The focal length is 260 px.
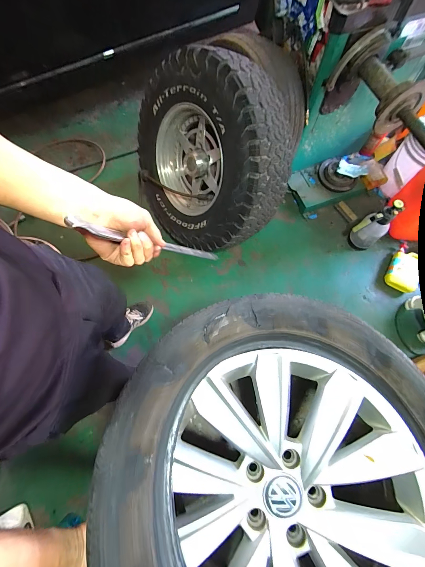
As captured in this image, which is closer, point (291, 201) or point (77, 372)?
point (77, 372)

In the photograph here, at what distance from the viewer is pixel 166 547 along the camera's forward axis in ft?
1.144

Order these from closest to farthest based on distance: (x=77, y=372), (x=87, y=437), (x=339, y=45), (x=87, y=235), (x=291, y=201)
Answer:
(x=87, y=235) < (x=77, y=372) < (x=339, y=45) < (x=87, y=437) < (x=291, y=201)

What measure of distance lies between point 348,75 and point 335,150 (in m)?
0.469

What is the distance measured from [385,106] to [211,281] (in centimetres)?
96.7

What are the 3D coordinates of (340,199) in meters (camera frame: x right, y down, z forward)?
(0.697, -0.453, 1.433)

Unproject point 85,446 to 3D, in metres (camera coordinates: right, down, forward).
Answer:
(-0.568, 0.731, 1.183)

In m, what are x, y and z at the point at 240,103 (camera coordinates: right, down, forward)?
(0.088, -0.565, 0.829)

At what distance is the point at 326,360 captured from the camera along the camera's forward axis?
1.549 ft

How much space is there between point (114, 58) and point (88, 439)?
7.328 feet

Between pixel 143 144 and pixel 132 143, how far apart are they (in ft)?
1.251

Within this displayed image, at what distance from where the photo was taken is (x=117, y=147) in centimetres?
166.6

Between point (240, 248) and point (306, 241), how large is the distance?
0.360 meters

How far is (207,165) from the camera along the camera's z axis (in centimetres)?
113.1

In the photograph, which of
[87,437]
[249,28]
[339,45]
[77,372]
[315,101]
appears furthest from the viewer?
[249,28]

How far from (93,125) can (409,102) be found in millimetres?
1803

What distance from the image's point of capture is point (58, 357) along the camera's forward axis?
15.08 inches

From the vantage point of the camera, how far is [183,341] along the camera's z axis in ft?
1.457

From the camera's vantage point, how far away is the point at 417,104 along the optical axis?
854mm

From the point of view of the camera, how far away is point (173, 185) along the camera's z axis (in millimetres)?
1272

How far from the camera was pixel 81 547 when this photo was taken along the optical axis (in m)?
0.435

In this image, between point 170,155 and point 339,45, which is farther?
point 170,155

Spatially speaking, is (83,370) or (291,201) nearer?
(83,370)
